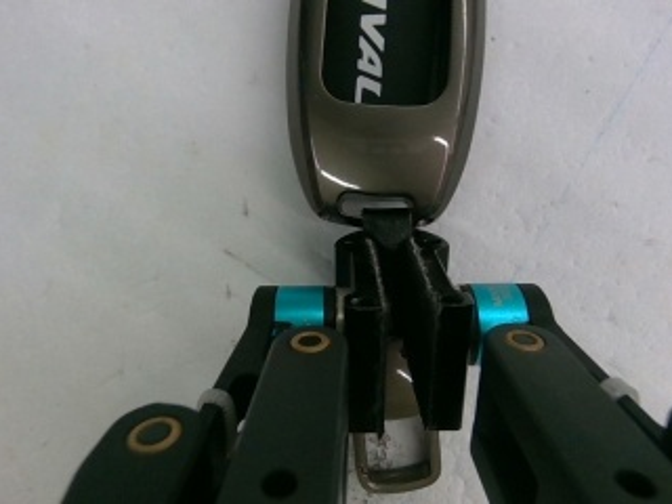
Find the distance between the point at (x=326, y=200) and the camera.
84 mm

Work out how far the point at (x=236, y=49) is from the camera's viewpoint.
108 mm

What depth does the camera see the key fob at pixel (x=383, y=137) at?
81 mm

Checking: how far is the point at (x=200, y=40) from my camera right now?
109 mm

